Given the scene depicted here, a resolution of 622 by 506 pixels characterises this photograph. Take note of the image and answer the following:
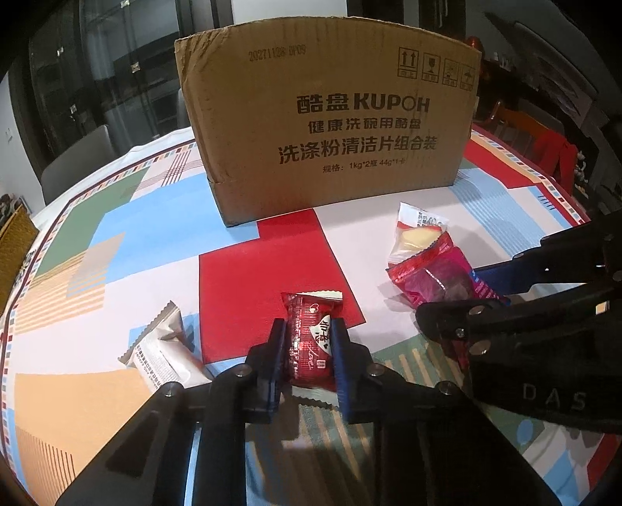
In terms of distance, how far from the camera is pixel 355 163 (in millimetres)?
167

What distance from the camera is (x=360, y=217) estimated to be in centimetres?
18.4

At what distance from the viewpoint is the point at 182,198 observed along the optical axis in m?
0.23

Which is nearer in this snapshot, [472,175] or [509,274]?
[509,274]

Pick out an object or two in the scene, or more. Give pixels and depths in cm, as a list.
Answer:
- box (331,129): 14.1 cm
- red pack (311,343): 10.6 cm

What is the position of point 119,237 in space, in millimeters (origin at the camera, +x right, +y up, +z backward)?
(-206, 30, -200)

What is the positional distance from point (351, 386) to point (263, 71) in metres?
0.16

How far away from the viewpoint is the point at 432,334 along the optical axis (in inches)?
4.31

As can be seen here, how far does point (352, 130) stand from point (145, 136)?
152.5 centimetres

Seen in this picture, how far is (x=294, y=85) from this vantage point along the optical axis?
112mm

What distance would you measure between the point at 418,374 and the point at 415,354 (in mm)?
12

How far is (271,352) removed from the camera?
0.301ft

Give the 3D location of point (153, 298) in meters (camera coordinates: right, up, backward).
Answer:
(-0.112, -0.024, -0.147)

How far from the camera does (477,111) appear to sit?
1.65m

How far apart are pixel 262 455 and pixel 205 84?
0.643 ft

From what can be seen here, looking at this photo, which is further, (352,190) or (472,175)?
(472,175)

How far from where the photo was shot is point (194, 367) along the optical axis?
9.5cm

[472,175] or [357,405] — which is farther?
[472,175]
